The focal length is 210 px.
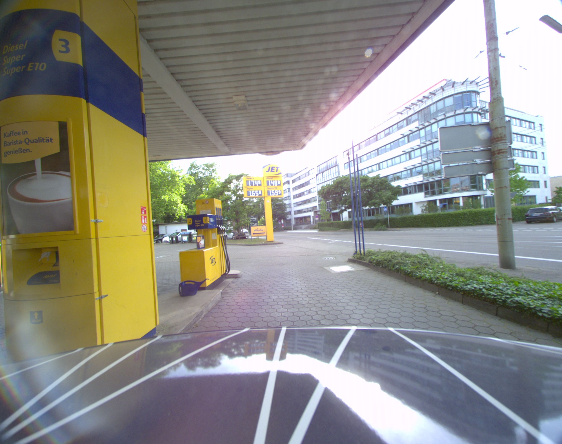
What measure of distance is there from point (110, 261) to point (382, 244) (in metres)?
15.8

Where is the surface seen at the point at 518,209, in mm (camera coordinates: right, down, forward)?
(28169, -1444, 24012)

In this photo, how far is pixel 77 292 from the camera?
6.08ft

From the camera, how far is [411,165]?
36.8 m

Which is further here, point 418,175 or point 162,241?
point 418,175

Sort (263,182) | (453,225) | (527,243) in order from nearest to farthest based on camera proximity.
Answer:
1. (527,243)
2. (263,182)
3. (453,225)

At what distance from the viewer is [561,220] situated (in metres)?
21.2

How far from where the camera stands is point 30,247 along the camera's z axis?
5.84ft

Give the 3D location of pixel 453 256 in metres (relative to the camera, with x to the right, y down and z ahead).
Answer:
(7.78, 1.55, 9.20)

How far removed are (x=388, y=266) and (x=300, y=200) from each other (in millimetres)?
72102

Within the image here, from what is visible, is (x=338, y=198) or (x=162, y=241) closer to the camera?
(x=162, y=241)

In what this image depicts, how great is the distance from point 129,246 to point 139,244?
5.7 inches

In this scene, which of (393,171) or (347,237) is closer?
(347,237)

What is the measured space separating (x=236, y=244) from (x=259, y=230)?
380 cm

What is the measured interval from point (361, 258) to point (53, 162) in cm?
829

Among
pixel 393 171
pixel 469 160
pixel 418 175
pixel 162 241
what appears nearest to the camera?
pixel 469 160

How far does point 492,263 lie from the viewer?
7.50m

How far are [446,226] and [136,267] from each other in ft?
103

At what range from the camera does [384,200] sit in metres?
28.5

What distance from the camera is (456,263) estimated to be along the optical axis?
7812mm

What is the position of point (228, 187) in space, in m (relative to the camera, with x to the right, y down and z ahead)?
(-6.73, -4.43, 26.60)

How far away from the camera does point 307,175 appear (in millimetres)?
71783

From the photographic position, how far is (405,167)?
37.8 m
